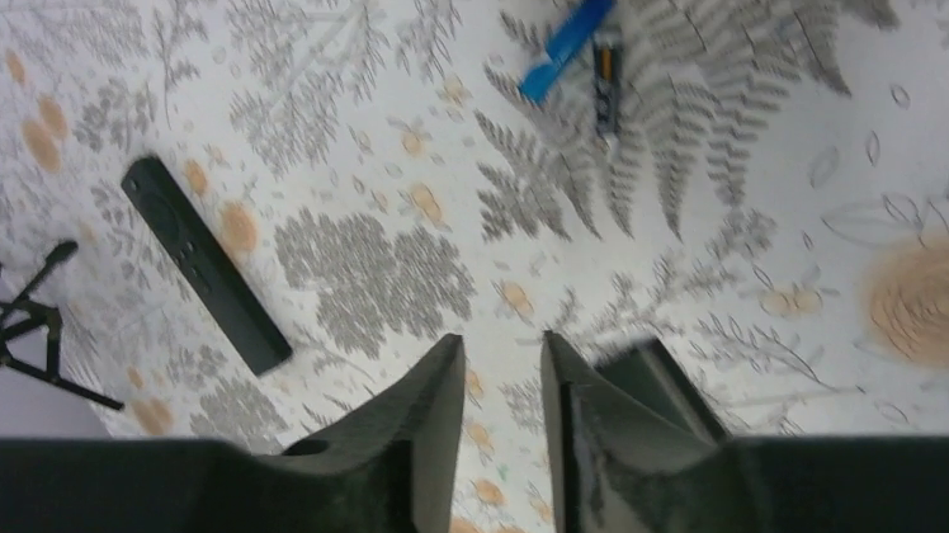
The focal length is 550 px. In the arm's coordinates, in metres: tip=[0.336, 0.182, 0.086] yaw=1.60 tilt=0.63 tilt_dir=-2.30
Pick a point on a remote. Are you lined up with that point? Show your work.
Remote: at (169, 215)
Spot straight below the gripper: (603, 242)
Gap right in the image ≈ -0.267 m
Gap up in the image ≈ -0.026 m (measured in the arm's xy plane; from this camera angle, the point appears above the landing spot)
Image right, in the arm's axes = (cos(yaw), sin(yaw)) = (cos(1.60), sin(1.60)) = (-0.029, 1.000)
Image up, in the arm's axes = (-sin(yaw), cos(yaw)) = (-1.000, -0.029)
Move = gap right × image right + gap up × image up = -0.267 × (-0.029, 1.000) + (-0.026) × (-1.000, -0.029) = (0.034, -0.266) m
Goal = tip + move = (0.336, 0.182) + (0.034, -0.266) = (0.370, -0.084) m
Length of the move = √(0.034² + (-0.266)²) = 0.268 m
Lined up (within 0.02 m)? 0.268 ≥ 0.02, so no
